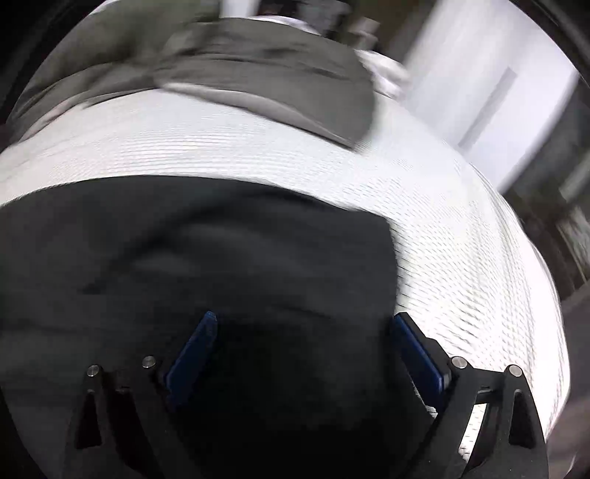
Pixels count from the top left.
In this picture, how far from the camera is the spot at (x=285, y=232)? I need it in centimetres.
15.7
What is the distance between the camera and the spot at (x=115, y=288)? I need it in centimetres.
10.8
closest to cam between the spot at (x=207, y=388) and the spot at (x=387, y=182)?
spot at (x=207, y=388)
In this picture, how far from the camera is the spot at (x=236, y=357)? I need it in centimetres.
10.6
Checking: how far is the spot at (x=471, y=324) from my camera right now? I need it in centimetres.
14.2
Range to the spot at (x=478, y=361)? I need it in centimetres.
12.2
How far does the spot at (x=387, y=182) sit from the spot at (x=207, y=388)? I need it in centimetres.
23.7
